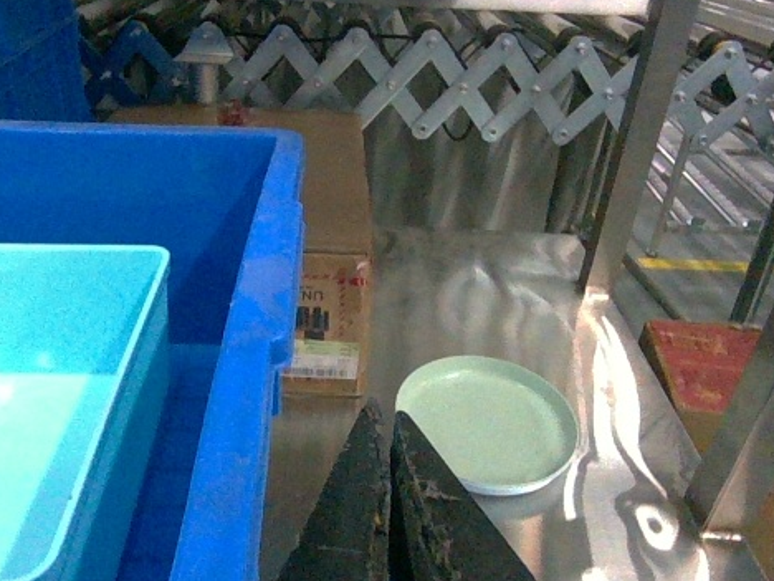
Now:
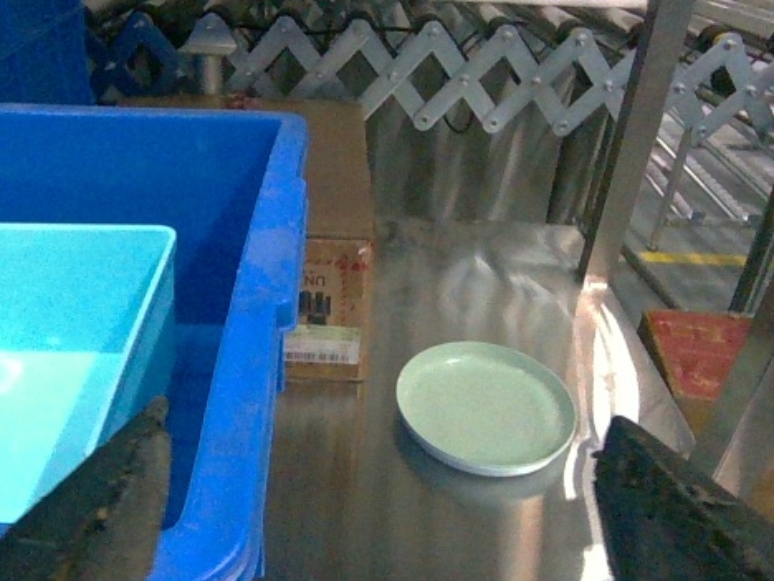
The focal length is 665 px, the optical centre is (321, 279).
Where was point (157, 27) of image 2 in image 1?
[153, 35]
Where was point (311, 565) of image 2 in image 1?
out of view
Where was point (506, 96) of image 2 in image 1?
[506, 105]
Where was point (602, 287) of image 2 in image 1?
[603, 298]
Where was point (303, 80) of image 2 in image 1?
[300, 89]
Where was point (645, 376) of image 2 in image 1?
[647, 390]
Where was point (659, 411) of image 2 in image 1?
[661, 427]
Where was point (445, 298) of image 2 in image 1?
[444, 310]
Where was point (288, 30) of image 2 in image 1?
[285, 38]
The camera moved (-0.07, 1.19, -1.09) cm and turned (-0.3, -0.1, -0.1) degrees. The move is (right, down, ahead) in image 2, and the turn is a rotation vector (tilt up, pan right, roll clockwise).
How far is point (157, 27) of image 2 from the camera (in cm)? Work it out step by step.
In image 1: (153, 35)
Lens distortion: small
With the camera's turn undone = (153, 35) rotated by (0.3, 0.1, 0.1) degrees = (154, 31)
Shift in y = 31 − 27 = 4 px, too small to triangulate
Depth by eye ≈ 116.0 cm
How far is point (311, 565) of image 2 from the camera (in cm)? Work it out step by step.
In image 1: out of view, so can't triangulate
Depth by eye ≈ 55.5 cm
